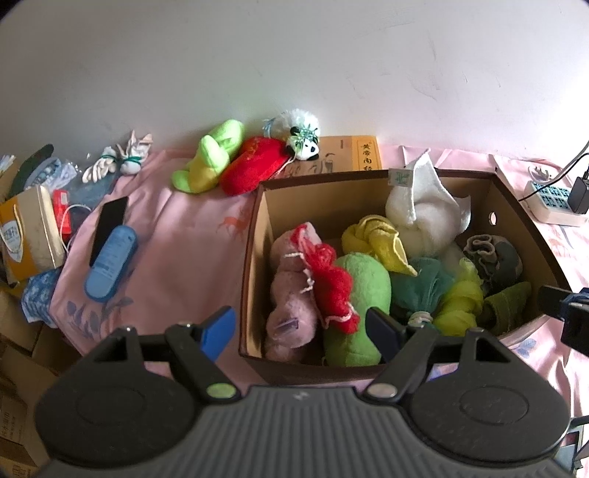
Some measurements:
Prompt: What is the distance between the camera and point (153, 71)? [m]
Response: ~0.458 meters.

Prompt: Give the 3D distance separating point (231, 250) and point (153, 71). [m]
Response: ~0.464 meters.

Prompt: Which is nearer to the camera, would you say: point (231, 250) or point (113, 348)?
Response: Point (113, 348).

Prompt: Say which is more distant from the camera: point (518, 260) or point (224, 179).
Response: Point (224, 179).

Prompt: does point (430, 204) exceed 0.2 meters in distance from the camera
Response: Yes.

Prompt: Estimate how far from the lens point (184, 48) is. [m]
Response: ~0.423 meters.

